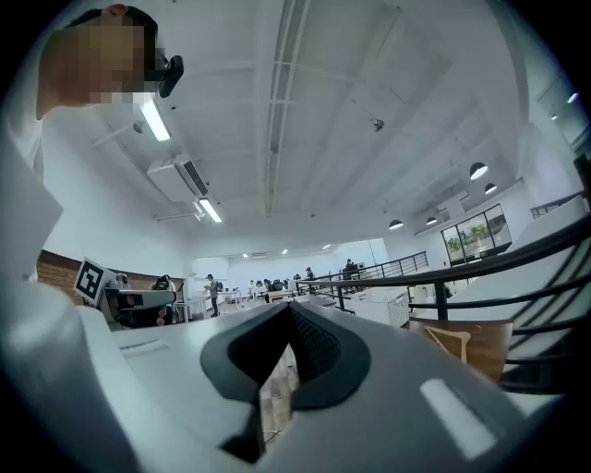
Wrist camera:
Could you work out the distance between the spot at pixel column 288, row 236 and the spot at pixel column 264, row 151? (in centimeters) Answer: 309.7 cm.
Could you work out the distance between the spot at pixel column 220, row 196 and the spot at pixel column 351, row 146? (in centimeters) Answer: 350.8 cm.
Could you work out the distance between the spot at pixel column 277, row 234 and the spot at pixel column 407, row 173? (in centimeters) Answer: 481.8 cm.
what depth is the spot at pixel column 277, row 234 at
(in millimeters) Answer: 4901 mm.
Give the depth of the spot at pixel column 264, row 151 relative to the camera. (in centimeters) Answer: 233.4 cm.
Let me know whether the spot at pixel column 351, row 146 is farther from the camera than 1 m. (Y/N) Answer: Y.
